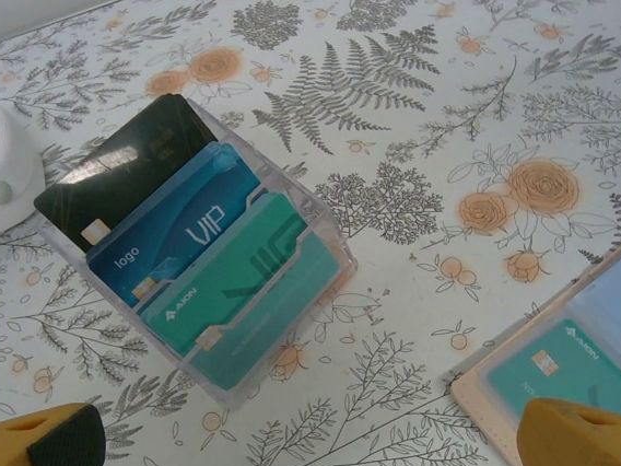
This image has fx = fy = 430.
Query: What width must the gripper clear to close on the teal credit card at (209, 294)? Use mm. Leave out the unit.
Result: 31
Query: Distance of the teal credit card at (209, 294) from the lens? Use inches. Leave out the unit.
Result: 8.0
